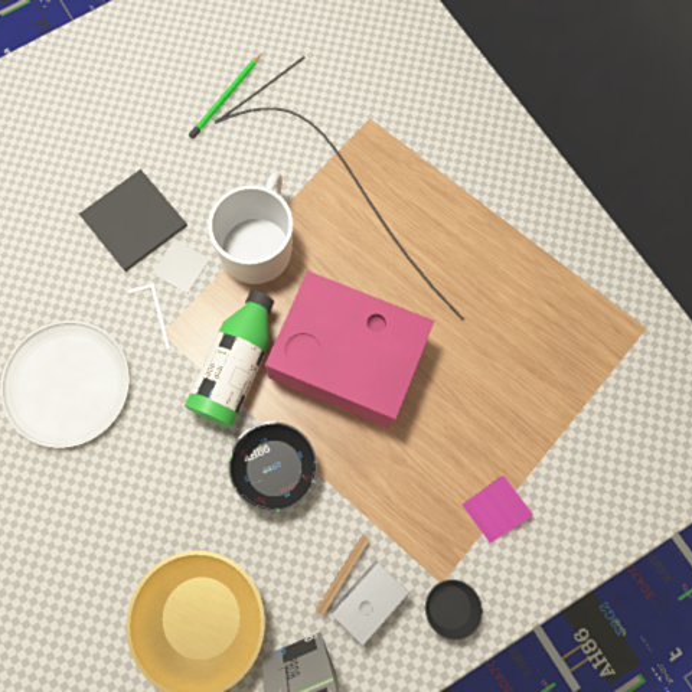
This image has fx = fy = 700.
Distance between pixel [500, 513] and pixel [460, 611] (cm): 10.7
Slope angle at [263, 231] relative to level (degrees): 0
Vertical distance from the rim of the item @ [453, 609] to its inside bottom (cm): 1.8
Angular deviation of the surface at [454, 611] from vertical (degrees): 90
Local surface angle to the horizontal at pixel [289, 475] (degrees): 0
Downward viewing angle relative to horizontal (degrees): 75
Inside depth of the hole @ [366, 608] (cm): 0.6
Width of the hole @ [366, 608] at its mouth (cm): 1.4
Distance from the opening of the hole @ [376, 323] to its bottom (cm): 1.2
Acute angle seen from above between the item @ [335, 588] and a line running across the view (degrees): 57
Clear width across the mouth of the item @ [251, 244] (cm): 8.2
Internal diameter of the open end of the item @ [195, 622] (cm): 12.6
